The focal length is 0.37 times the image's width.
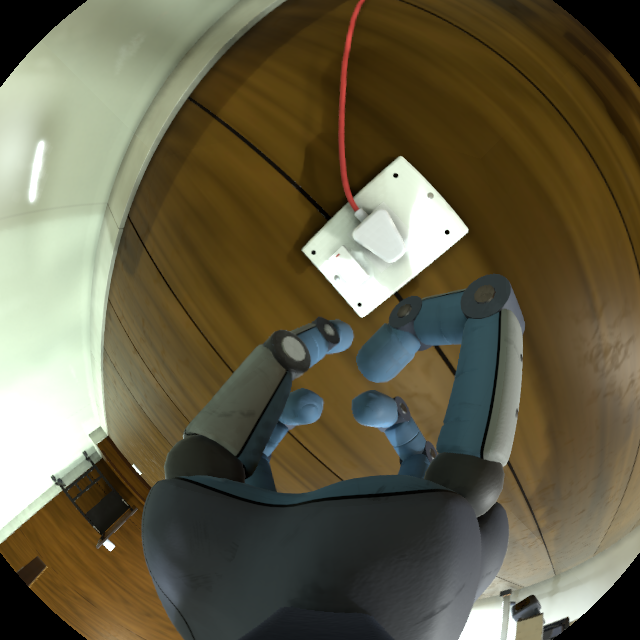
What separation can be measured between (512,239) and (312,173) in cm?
19.5

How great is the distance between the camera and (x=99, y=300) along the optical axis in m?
0.423

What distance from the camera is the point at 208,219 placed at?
251mm

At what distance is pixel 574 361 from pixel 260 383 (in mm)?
316

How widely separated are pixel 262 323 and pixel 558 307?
0.326m

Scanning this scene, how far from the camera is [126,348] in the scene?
444 mm

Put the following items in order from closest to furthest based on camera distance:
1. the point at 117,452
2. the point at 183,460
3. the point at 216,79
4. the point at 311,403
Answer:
1. the point at 183,460
2. the point at 311,403
3. the point at 216,79
4. the point at 117,452

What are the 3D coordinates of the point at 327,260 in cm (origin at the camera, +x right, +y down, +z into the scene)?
(0.7, -5.4, 21.2)

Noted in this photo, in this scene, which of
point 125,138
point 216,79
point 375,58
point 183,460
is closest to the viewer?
point 183,460

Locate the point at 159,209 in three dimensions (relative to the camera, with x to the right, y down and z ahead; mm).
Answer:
(-242, -167, 275)

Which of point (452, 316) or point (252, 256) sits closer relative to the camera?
point (452, 316)

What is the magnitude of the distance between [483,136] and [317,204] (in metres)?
0.176

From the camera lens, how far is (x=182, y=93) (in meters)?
0.189

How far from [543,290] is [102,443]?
7.474ft

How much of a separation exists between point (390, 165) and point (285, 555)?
22.7 cm

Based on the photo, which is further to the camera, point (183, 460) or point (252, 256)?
point (252, 256)

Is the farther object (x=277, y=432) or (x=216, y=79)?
(x=216, y=79)

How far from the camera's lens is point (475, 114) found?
125 millimetres

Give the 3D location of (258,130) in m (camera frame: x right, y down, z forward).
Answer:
(-0.067, -0.206, 0.196)

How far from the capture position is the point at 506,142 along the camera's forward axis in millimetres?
124

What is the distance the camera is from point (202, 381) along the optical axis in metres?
0.352

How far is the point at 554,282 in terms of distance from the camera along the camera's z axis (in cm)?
14.7

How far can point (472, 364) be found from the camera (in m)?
0.048
